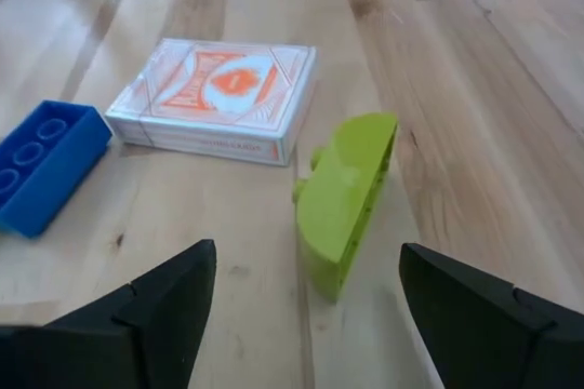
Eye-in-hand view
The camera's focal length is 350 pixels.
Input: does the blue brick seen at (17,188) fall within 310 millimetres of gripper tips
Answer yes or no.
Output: Yes
